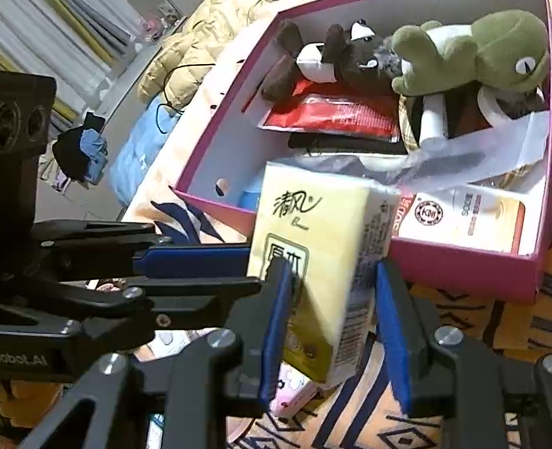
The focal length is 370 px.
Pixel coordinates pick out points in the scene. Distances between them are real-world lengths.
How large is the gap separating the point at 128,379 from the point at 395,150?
0.288 metres

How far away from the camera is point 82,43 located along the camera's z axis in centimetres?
212.9

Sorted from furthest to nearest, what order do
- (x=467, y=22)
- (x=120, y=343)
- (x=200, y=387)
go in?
(x=467, y=22)
(x=120, y=343)
(x=200, y=387)

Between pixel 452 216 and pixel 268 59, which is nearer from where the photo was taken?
pixel 452 216

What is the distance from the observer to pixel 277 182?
137 millimetres

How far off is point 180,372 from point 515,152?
0.678 feet

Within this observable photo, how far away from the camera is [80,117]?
2.246 meters

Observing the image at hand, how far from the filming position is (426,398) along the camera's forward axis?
0.067 m

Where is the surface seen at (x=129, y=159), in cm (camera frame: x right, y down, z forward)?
(-48.9, -19.8, 112.4)

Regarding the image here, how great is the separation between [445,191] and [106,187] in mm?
2254

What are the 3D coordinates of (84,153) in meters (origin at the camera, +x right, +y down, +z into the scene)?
(-1.190, -0.391, 1.991)

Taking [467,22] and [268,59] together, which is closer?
[467,22]

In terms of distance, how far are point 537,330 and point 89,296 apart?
238 mm

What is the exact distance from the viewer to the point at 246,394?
0.242ft

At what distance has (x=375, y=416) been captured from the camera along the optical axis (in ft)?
0.786

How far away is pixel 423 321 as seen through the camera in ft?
0.284

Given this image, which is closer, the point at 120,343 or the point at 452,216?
the point at 120,343

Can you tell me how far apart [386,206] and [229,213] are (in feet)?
0.612

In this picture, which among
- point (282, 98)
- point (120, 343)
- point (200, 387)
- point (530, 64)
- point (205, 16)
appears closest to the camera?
point (200, 387)

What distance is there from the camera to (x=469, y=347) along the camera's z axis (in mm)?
73

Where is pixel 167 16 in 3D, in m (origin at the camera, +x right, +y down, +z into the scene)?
(-0.846, -1.466, 2.276)

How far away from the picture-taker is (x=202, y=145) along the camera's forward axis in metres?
0.343

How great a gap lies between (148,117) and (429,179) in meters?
1.078
